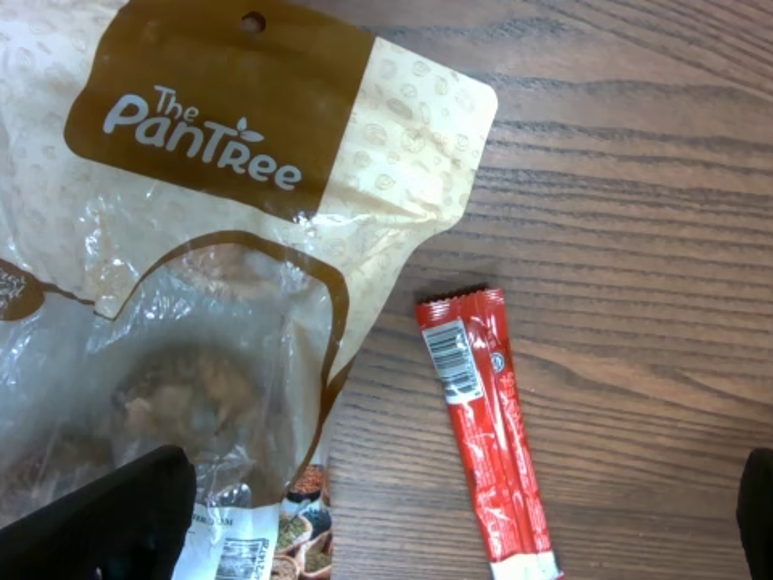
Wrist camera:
- Scanning this image right to left, as in Arabic, would you reach the beige plastic snack pouch located at (213, 152) before or after the centre?
- after
- From the camera's view, is the claim 'the small red sachet located at (464, 327) is not left of the beige plastic snack pouch located at (213, 152)' mistaken?
- no
